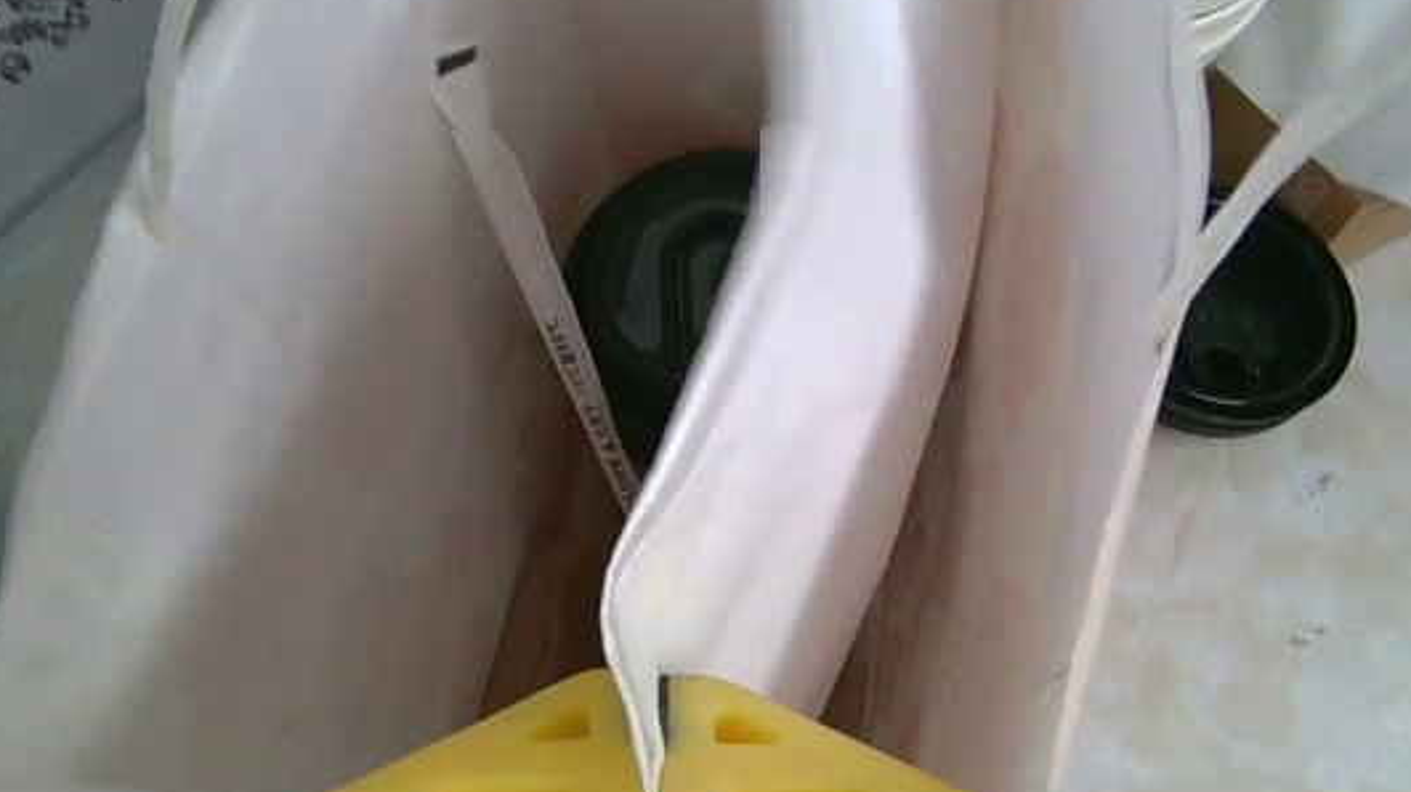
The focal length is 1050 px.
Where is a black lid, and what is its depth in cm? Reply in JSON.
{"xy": [1268, 328], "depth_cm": 36.6}
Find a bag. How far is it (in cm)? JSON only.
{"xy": [306, 450], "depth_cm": 19.0}
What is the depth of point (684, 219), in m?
0.26
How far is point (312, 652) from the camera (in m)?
0.20
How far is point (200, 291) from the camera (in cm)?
16.0
